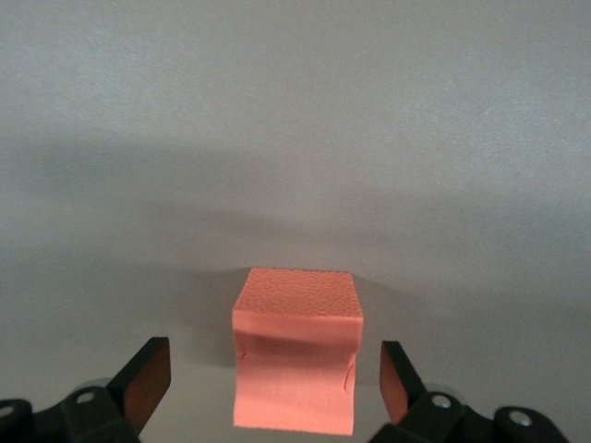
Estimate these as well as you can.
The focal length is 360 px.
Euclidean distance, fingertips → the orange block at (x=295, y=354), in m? Approximately 0.010 m.
